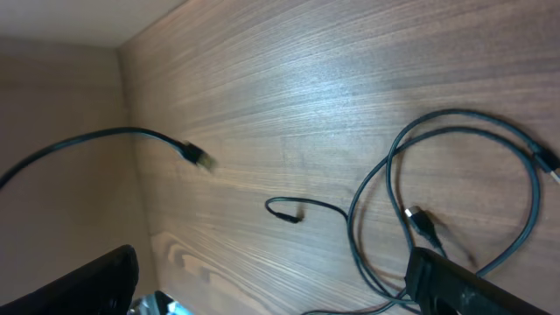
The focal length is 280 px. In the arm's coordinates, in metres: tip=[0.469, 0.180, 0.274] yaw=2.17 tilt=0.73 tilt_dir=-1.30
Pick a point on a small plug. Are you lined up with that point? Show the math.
Small plug: pixel (418, 218)
Going straight down, the gripper lands at: (446, 148)
Error right in the image ~ -0.018 m
Error up in the image ~ -0.082 m
Image right, in the arm's axes = (cos(yaw), sin(yaw)) = (cos(2.17), sin(2.17)) = (-0.564, 0.826)
Image up, in the arm's axes = (-sin(yaw), cos(yaw)) = (-0.826, -0.564)
Move = error right * image right + error up * image up = -0.018 * (-0.564, 0.826) + (-0.082) * (-0.826, -0.564) = (0.078, 0.031) m
Target = tip + move = (0.469, 0.180) + (0.078, 0.031) = (0.547, 0.211) m
Length of the move = sqrt(0.078**2 + 0.031**2) = 0.084 m
Lined up (within 0.02 m)? 0.084 >= 0.02, so no
